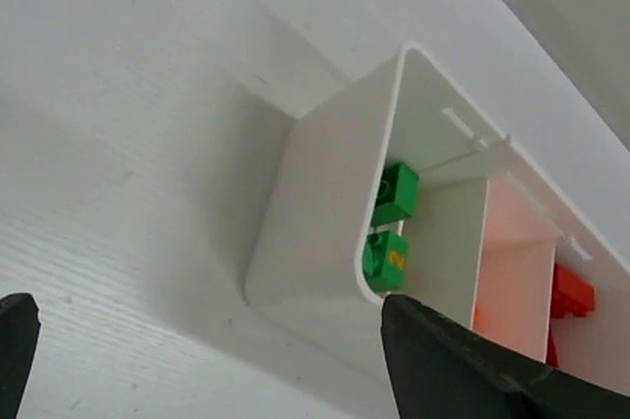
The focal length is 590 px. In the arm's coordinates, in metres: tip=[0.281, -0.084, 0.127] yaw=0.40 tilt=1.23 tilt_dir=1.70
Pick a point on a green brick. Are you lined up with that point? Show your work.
Green brick: at (397, 182)
Going straight down, the gripper lands at: (42, 340)
Offset right in the picture ≈ 0.203 m
Offset up in the picture ≈ 0.105 m
Picture right, in the arm's axes = (cos(yaw), sin(yaw)) = (cos(0.40), sin(0.40)) = (0.921, 0.389)
Picture up, in the arm's axes = (-sin(yaw), cos(yaw)) = (-0.389, 0.921)
Move = offset right × picture right + offset up × picture up = 0.203 × (0.921, 0.389) + 0.105 × (-0.389, 0.921) = (0.146, 0.176) m
New position = tip + move = (0.281, -0.084) + (0.146, 0.176) = (0.427, 0.092) m
Length of the move = √(0.146² + 0.176²) = 0.229 m
Lined up (within 0.02 m)? 0.229 ≥ 0.02, so no
